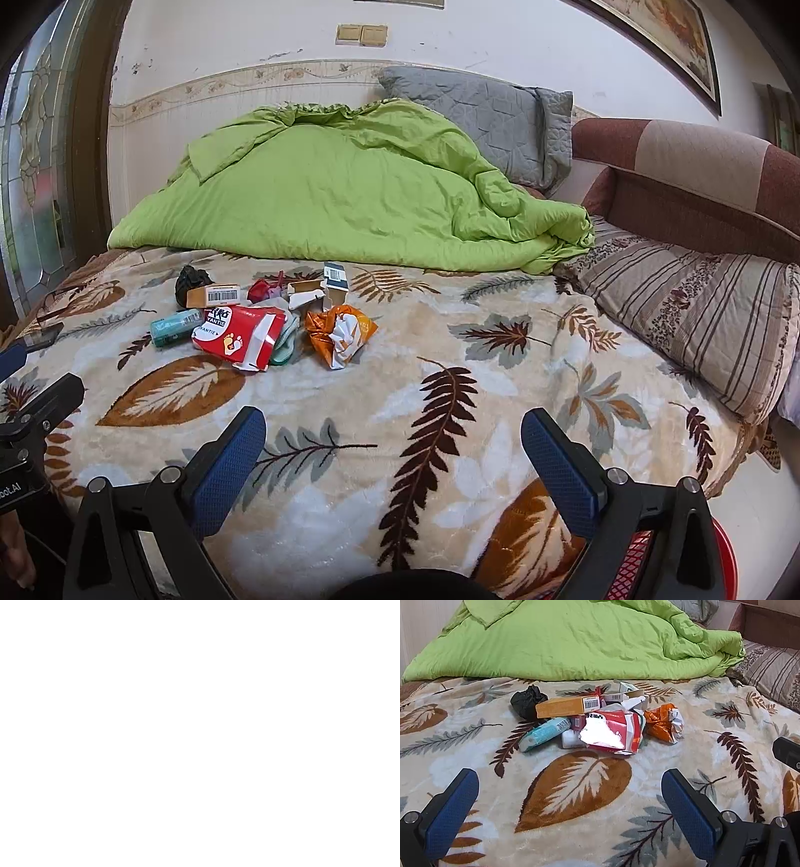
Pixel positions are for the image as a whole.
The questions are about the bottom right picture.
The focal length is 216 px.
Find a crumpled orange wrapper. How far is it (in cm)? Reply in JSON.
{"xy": [660, 725], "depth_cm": 33.7}
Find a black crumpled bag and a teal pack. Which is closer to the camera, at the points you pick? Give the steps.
Black crumpled bag: pixel (528, 700), depth ≈ 40.0 cm
Teal pack: pixel (542, 734), depth ≈ 29.9 cm
Comparison: 29.9 < 40.0
Closer to the camera: teal pack
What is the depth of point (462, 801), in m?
0.086
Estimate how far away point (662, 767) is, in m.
0.277
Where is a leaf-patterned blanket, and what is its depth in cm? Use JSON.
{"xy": [572, 825], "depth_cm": 19.9}
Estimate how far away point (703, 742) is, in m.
0.321
